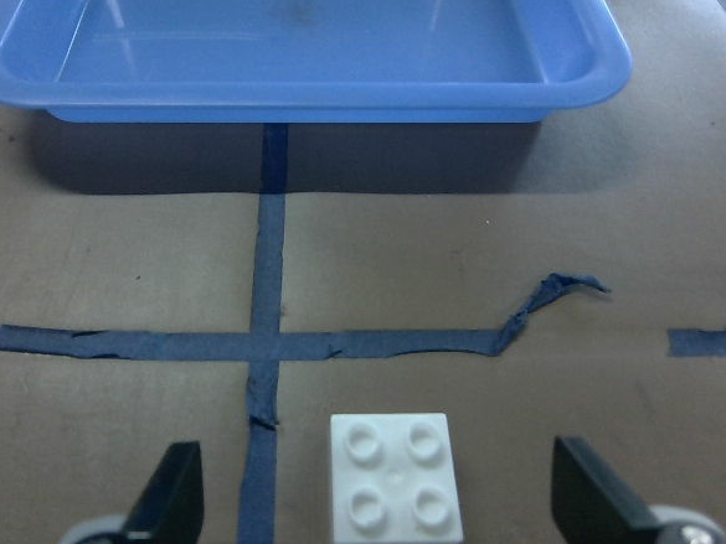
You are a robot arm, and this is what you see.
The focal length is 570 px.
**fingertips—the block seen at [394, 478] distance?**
1cm.

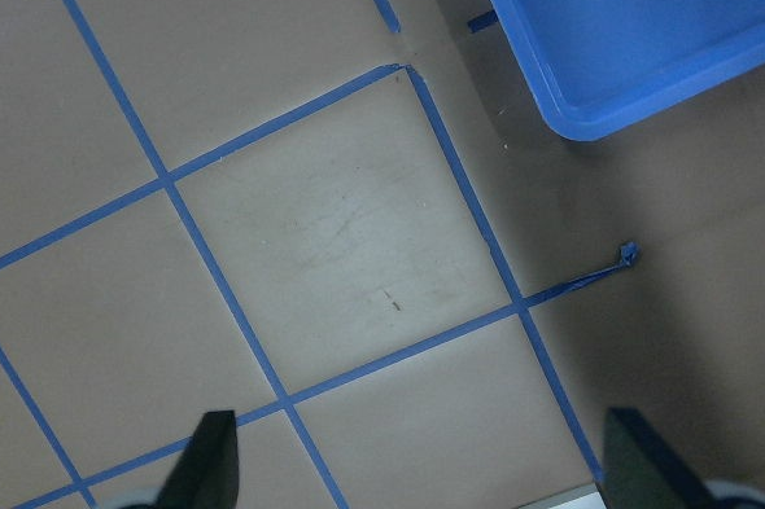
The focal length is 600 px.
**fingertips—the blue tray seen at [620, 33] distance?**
42cm.

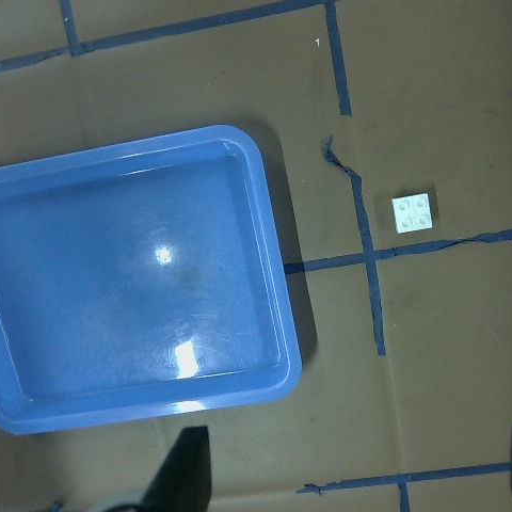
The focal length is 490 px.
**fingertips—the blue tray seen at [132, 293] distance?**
40cm.

